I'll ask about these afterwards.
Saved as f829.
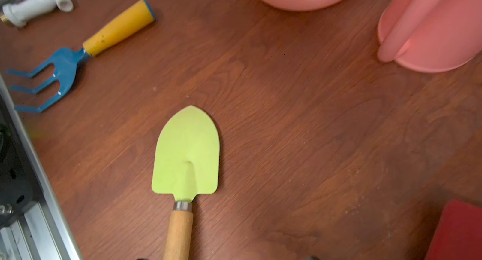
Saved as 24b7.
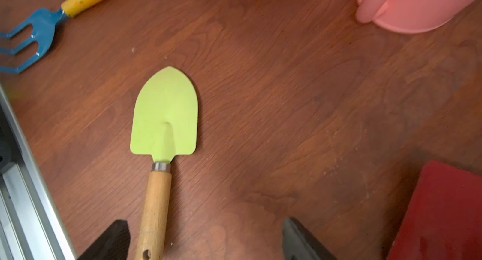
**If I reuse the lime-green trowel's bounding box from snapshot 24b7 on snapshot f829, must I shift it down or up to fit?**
down

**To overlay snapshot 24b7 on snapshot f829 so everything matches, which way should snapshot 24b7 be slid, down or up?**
down

